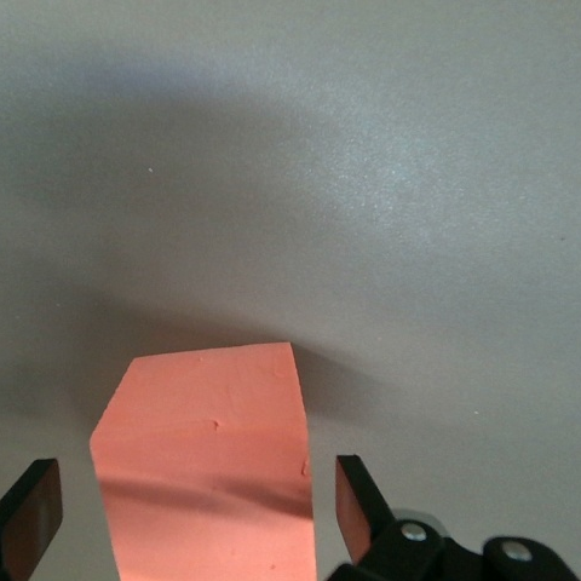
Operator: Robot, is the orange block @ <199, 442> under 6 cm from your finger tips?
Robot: yep
